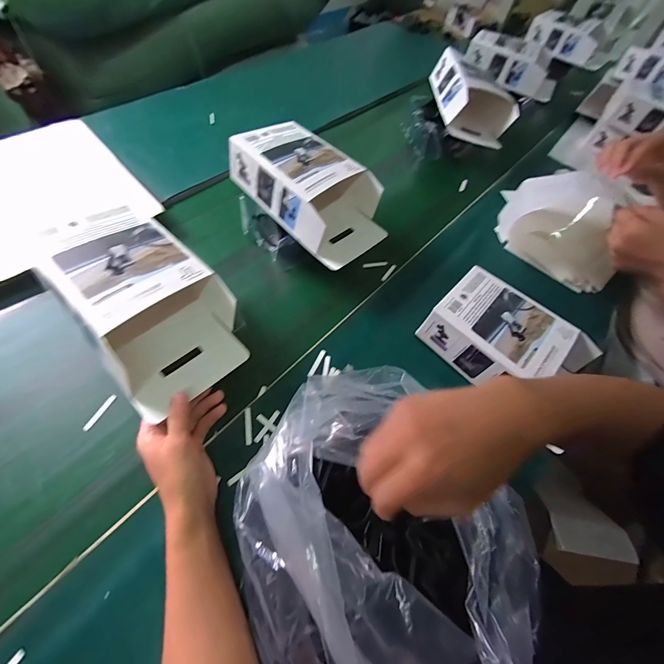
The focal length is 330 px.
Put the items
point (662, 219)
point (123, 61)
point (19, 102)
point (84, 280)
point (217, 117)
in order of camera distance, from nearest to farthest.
point (84, 280) < point (662, 219) < point (217, 117) < point (19, 102) < point (123, 61)

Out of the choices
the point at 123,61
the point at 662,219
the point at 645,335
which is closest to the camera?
the point at 662,219

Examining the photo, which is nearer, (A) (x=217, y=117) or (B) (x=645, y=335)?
(B) (x=645, y=335)

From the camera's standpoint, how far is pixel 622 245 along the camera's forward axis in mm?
506

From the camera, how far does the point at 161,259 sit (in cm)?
38.3

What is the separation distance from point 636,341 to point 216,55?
230.7cm

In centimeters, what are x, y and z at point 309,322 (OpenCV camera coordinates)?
(-4.1, -1.7, 59.3)

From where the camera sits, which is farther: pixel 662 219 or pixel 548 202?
pixel 548 202

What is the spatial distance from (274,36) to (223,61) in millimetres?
315

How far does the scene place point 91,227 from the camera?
0.392 m

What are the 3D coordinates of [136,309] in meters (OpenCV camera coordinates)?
(-0.201, -0.023, 0.339)

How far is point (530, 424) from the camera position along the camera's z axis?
22.7 centimetres

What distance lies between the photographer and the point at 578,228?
0.630 metres

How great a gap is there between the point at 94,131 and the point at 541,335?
919 millimetres

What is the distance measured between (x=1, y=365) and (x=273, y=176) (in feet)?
1.575

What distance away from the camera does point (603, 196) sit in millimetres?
584

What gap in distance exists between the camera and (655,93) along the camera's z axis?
0.826m

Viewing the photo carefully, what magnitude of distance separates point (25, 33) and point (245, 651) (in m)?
1.606

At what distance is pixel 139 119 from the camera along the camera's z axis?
715 mm

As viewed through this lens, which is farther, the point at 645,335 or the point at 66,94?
the point at 66,94

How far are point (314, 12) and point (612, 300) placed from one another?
2072 mm

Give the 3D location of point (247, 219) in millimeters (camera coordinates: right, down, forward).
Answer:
(-148, -197, 581)

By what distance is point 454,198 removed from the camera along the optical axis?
793 millimetres
